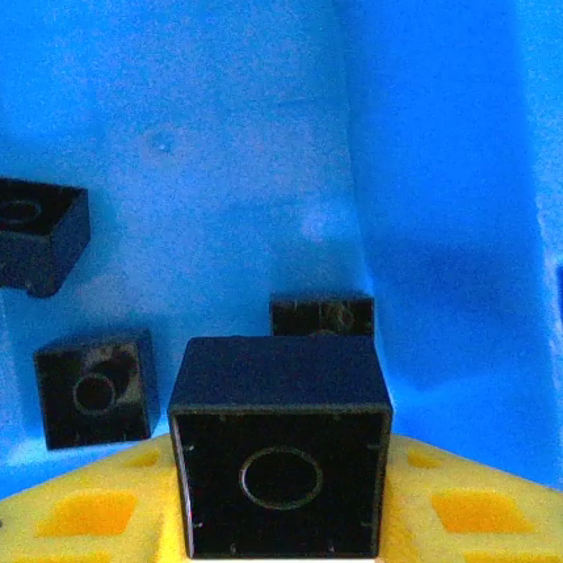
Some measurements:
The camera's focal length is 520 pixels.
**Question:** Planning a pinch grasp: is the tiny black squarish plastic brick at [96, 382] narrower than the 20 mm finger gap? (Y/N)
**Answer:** N

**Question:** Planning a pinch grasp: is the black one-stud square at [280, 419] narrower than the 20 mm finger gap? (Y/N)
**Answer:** N

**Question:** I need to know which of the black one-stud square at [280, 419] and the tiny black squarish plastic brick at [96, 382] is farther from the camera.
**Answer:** tiny black squarish plastic brick

